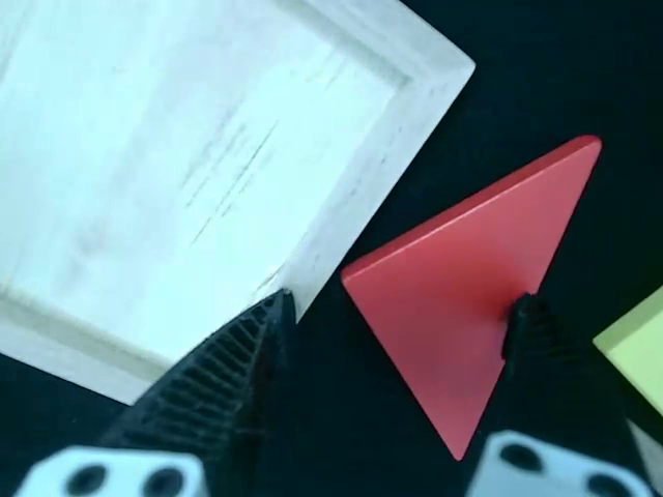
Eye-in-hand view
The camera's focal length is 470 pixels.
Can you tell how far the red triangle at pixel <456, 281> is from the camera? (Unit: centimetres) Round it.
around 12cm
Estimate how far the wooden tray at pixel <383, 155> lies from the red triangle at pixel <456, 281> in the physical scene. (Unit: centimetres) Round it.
around 4cm
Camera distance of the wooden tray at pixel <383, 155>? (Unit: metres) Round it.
around 0.11m
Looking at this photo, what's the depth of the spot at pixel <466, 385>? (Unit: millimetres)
around 134mm
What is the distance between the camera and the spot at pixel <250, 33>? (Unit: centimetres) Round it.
around 10cm
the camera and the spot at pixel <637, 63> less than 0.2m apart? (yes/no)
yes
